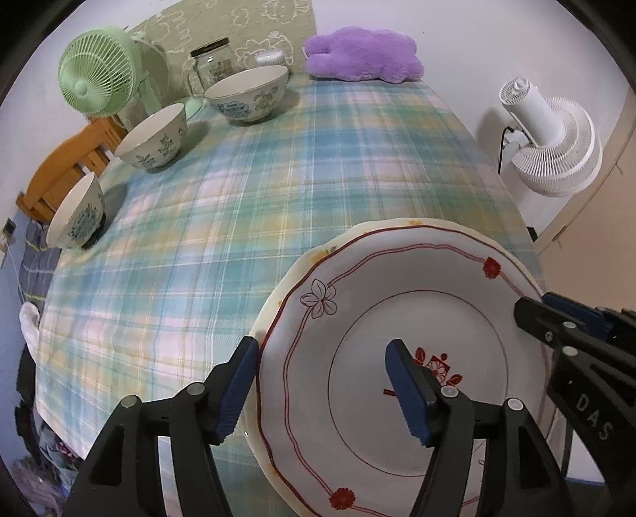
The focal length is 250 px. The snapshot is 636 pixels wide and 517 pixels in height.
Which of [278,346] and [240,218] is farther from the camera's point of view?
[240,218]

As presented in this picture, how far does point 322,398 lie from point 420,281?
88mm

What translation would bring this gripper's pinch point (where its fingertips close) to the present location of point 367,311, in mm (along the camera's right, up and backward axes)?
(27, 15, -9)

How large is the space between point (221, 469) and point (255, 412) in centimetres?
9.1

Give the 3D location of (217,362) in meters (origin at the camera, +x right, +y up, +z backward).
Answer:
(-0.077, -0.064, -0.164)

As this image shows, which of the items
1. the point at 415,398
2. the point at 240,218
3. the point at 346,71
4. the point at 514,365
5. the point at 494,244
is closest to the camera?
the point at 415,398

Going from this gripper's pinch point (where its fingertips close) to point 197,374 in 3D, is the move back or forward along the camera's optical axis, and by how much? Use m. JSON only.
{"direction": "forward", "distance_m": 0.030}

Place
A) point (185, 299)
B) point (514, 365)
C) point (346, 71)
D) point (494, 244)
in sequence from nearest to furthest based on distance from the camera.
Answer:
point (514, 365)
point (494, 244)
point (185, 299)
point (346, 71)

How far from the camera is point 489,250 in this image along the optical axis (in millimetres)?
125

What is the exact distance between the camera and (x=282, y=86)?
25.3 cm

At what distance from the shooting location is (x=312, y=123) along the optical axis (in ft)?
0.93

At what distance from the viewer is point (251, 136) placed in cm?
28.6

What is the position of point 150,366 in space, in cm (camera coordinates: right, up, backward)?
(-14.8, -7.8, -16.5)

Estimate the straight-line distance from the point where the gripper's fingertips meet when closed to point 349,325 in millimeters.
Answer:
19

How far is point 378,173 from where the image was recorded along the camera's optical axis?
22.8cm

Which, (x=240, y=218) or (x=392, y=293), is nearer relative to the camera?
(x=392, y=293)

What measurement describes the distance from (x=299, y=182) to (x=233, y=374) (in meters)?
0.20

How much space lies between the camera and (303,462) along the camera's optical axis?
95mm

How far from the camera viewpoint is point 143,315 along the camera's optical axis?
186 mm

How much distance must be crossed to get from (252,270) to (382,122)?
257mm

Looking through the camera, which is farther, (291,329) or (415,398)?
(291,329)

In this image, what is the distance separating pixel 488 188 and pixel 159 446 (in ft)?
1.33

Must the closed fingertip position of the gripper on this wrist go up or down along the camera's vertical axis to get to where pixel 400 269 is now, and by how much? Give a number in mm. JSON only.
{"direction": "up", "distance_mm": 39}

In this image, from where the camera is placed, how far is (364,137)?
0.26 metres

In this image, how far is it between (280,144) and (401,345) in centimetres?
26.8

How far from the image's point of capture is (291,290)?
0.13 m

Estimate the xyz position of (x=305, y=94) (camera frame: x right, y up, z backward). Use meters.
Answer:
(-0.026, 0.315, -0.335)
